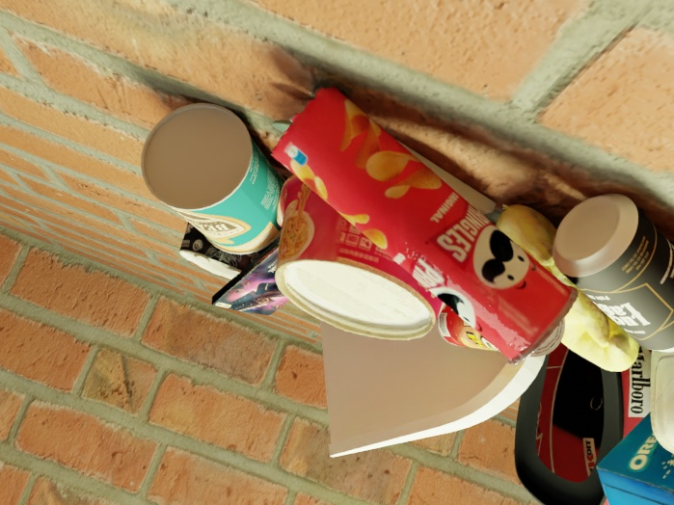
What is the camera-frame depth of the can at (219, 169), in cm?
83.5
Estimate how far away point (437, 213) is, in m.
0.600
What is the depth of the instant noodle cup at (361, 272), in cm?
74.2
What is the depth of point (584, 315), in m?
0.718
